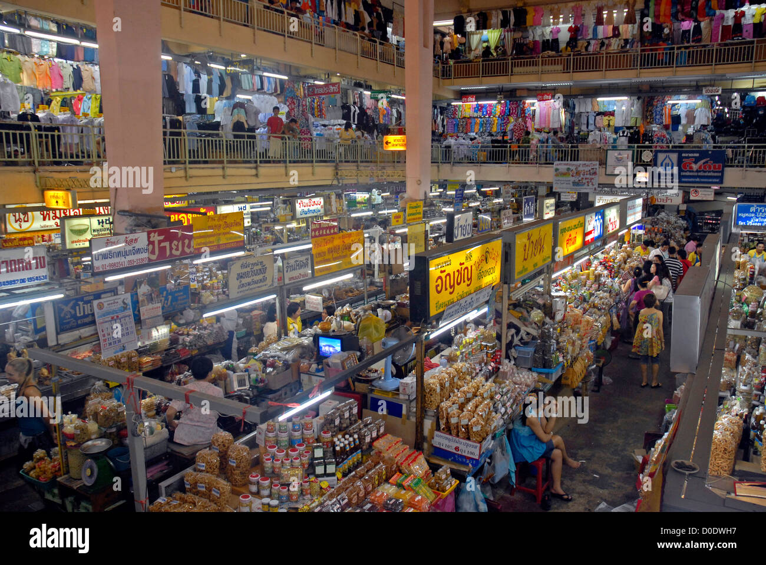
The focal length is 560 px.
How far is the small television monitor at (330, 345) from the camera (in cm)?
626.6
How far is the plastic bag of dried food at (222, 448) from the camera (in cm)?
509.8
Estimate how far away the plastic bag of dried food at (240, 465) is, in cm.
495.7
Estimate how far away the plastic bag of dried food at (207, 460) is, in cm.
492.6
